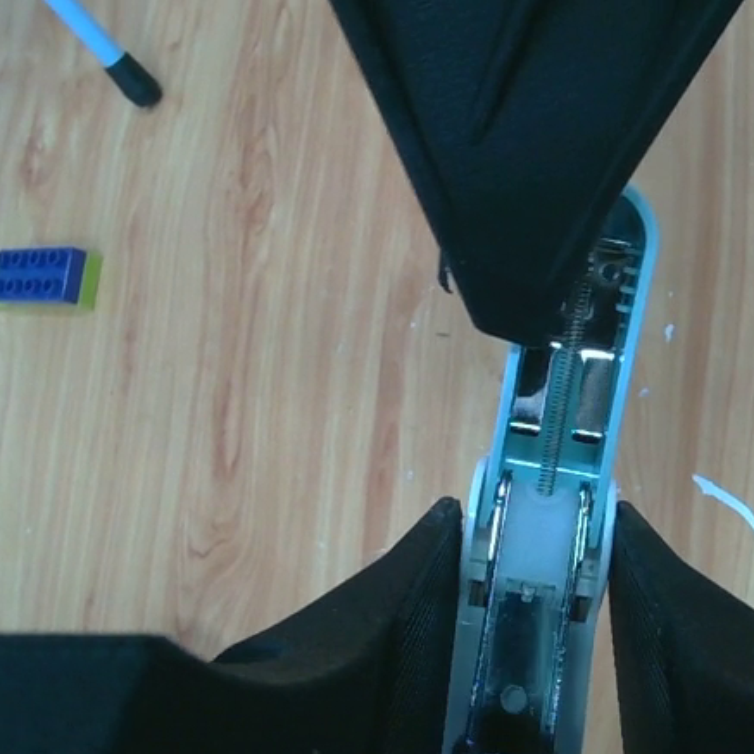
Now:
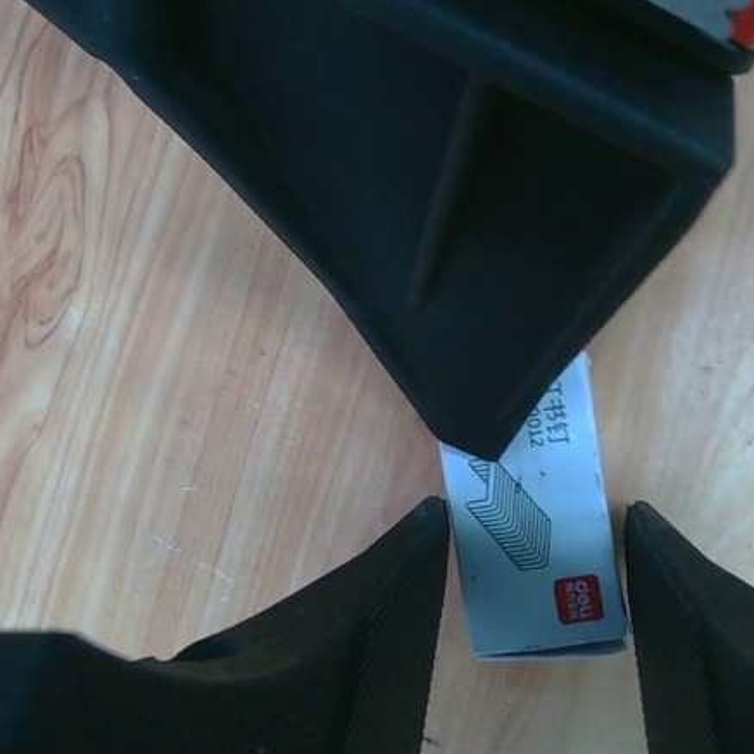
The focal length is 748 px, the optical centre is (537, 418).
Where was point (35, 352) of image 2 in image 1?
[260, 236]
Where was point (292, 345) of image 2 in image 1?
[363, 193]
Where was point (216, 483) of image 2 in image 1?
[340, 261]
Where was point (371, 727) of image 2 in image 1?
on the gripper
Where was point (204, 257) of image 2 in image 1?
[322, 171]
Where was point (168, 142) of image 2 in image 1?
[301, 131]
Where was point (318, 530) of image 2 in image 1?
[385, 264]
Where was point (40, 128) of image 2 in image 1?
[249, 146]
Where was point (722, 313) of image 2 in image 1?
hidden
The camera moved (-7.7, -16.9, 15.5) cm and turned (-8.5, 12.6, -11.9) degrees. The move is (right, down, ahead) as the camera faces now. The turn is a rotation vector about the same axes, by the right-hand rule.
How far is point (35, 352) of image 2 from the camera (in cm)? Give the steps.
Same point in image 1: (260, 236)
Lens distortion: too large to triangulate
Depth by eye ≈ 17.5 cm
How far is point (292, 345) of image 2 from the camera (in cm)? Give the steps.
Same point in image 1: (363, 193)
Lens distortion: small
With the camera's turn undone = (363, 193) rotated by (8.5, -12.6, 11.9) degrees = (232, -12)
Shift in y = -12 - 345 = -357 px
Pixels from centre = -12 - 418 = -430 px
Depth = (focal length * move down - pixels from centre * move ahead) / shift = (748 * (-16.9) - (-430) * 15.5) / (-357) = (-12641.2 - (-6665)) / (-357) = -5976.2 / (-357) = 16.7 cm
